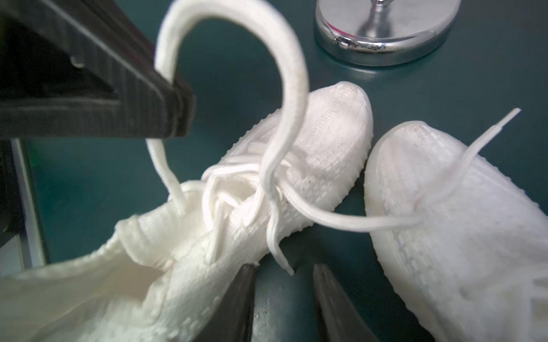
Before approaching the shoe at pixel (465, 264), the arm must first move 8.9 cm to the right and 0.9 cm up.
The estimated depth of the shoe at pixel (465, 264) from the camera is 9.1 cm.
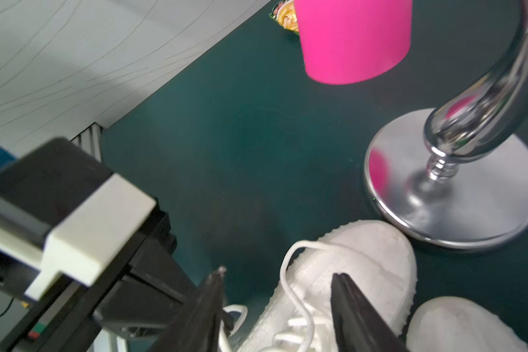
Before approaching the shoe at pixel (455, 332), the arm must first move 13.4 cm to the right and 8.8 cm down.
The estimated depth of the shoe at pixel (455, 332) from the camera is 16.1 cm.
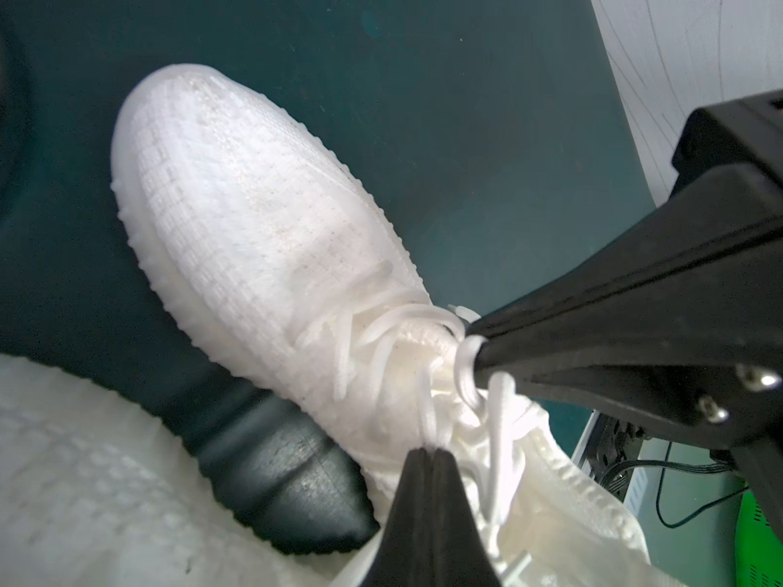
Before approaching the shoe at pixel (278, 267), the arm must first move 5.2 cm to the left and 4.3 cm up.
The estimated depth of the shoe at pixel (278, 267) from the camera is 11.1 cm.
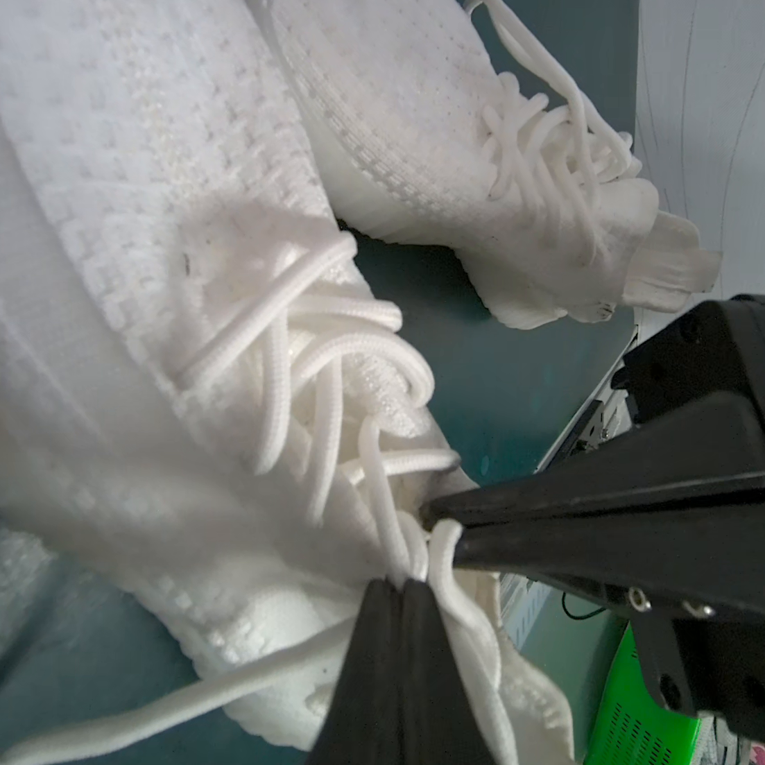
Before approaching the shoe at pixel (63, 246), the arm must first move 5.3 cm to the left and 6.8 cm up.
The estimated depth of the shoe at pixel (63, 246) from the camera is 7.3 cm.
